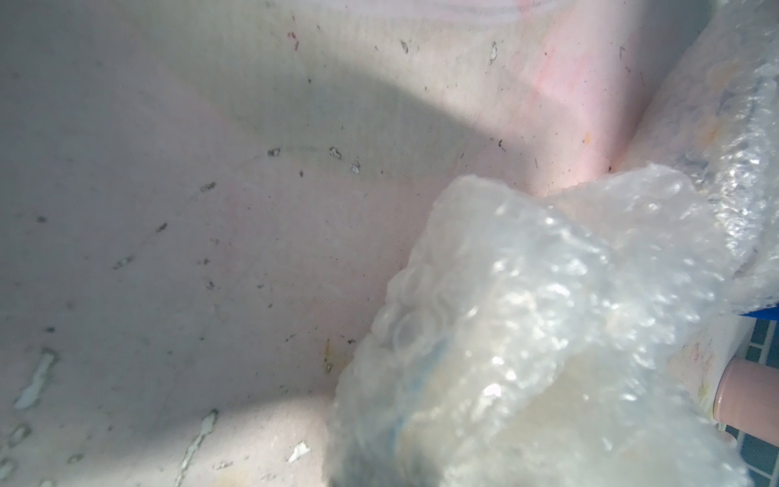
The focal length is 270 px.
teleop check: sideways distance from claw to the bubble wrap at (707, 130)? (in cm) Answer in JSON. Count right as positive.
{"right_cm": 16.9}

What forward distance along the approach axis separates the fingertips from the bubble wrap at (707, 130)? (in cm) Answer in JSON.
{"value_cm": 9.2}

